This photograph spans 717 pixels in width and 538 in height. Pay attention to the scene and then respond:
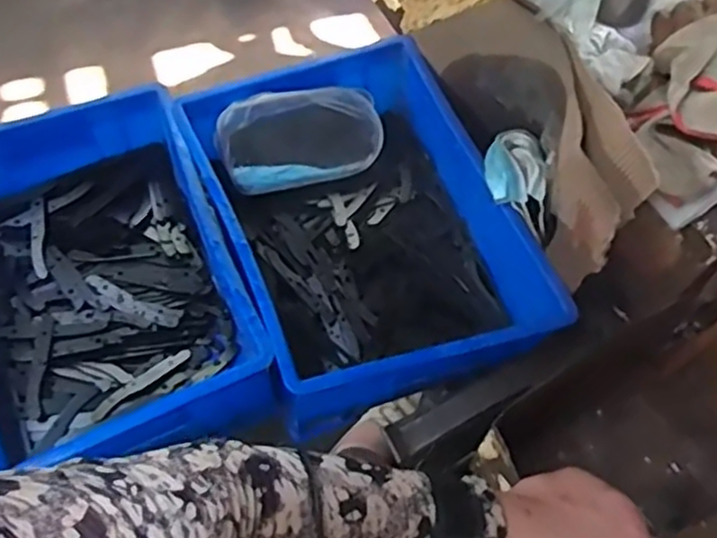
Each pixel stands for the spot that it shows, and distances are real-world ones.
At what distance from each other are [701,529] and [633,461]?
123 millimetres

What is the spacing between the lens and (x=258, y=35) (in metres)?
1.877

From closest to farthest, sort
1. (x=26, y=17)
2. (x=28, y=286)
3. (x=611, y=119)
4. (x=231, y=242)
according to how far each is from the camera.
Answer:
(x=611, y=119)
(x=231, y=242)
(x=28, y=286)
(x=26, y=17)

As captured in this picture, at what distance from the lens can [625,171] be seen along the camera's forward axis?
0.560 meters

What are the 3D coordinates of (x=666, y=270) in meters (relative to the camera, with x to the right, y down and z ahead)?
(0.286, 0.001, 0.660)

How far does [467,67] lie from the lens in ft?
2.535

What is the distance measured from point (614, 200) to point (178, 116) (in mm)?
487

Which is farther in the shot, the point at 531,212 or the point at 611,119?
the point at 531,212

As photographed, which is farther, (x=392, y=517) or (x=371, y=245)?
(x=371, y=245)

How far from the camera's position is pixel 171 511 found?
0.331 metres

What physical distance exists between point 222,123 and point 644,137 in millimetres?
465

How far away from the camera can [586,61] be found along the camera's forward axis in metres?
0.600

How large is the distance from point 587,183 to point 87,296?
0.549m

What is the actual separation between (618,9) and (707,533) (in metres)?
0.490

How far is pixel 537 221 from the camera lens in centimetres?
75.5

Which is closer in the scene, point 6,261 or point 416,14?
point 416,14

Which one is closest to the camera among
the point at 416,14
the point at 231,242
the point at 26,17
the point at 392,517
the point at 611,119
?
the point at 392,517

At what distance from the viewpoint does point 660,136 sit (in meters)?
0.600

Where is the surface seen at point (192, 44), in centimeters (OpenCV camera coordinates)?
(-44.2, -59.9, 187.5)

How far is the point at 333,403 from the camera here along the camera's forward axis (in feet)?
2.346

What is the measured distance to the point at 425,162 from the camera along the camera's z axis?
91.8 centimetres

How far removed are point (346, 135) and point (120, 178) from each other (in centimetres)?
28.8

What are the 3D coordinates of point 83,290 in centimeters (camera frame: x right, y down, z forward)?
(-31.5, 2.4, 80.1)
